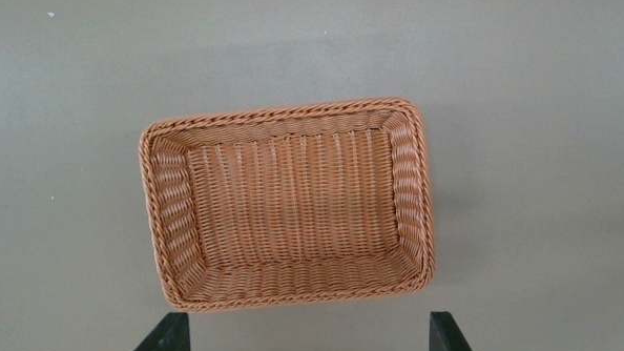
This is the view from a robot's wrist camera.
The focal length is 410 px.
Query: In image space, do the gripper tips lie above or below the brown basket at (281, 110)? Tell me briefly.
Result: The gripper tips appear below the brown basket at (281, 110) in the photo.
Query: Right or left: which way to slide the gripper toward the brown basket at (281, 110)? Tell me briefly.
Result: It's left for the brown basket at (281, 110).
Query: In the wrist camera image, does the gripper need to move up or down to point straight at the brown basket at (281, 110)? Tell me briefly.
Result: Direction: up.
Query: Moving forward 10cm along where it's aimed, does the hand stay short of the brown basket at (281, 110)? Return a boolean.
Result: True
